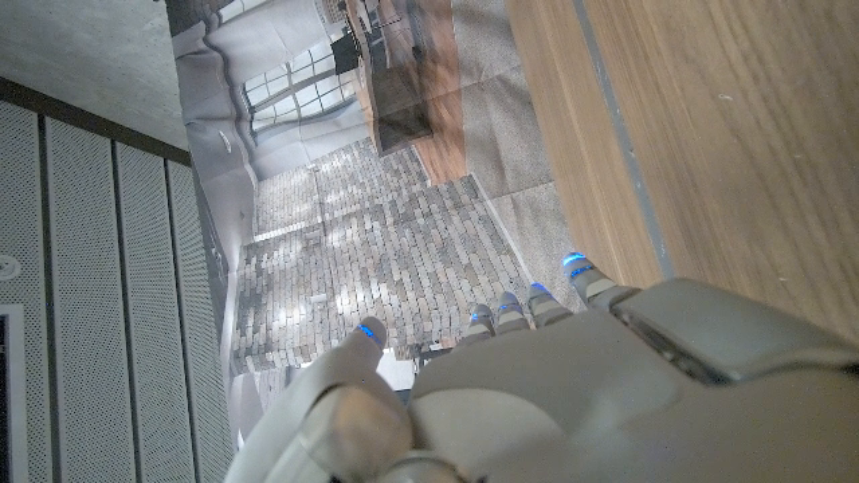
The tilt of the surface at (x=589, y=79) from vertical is 90°.
